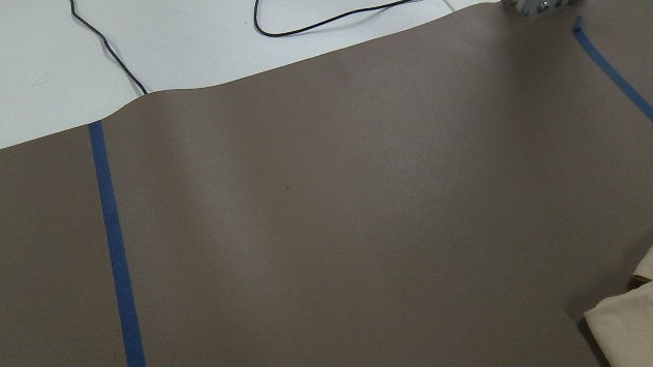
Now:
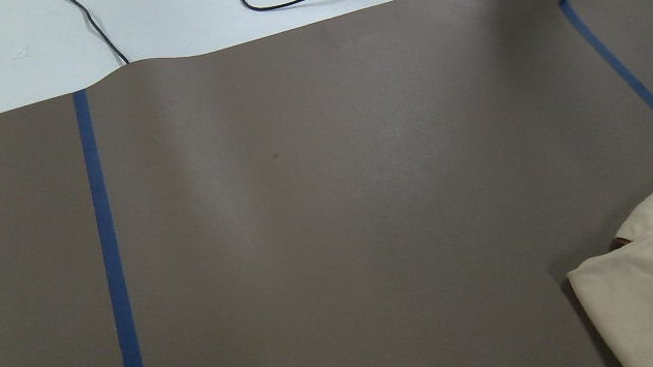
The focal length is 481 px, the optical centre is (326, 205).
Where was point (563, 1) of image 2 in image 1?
[578, 30]
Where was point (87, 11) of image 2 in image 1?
[104, 38]
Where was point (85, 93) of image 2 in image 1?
[100, 124]
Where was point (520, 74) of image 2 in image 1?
[534, 105]
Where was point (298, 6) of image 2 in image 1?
[311, 32]
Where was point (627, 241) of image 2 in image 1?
[646, 280]
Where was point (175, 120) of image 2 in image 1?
[188, 151]
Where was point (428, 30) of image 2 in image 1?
[441, 60]
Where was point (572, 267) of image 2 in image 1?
[589, 306]
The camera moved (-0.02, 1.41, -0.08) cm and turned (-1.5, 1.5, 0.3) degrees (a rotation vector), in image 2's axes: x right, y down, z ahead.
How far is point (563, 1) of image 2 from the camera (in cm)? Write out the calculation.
In image 1: (578, 30)
Lens distortion: small
With the camera's turn undone = (578, 30) rotated by (1.5, -1.5, -0.3) degrees = (564, 17)
Shift in y = 17 − 1 = 16 px
Pixels from centre = 17 − 205 = -188 px
Depth = (focal length × move down − pixels from centre × move ahead) / shift = (481 × 1.41 − (-188) × (-0.08)) / 16 = (678.21 − 15.04) / 16 = 663.17 / 16 = 41.4 cm
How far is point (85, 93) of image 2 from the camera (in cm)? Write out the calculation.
In image 1: (100, 124)
Lens distortion: small
With the camera's turn undone = (100, 124) rotated by (1.5, -1.5, -0.3) degrees = (83, 111)
Shift in y = 111 − 93 = 18 px
Pixels from centre = 111 − 205 = -94 px
Depth = (focal length × move down − pixels from centre × move ahead) / shift = (481 × 1.41 − (-94) × (-0.08)) / 18 = (678.21 − 7.52) / 18 = 670.69 / 18 = 37.3 cm
